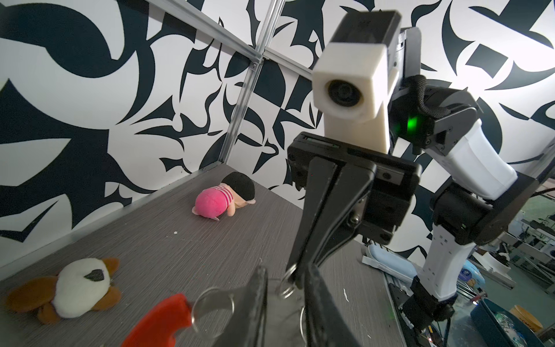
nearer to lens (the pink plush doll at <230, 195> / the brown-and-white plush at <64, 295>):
brown-and-white plush
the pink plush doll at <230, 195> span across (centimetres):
8.9
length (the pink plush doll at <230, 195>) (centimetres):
18.1
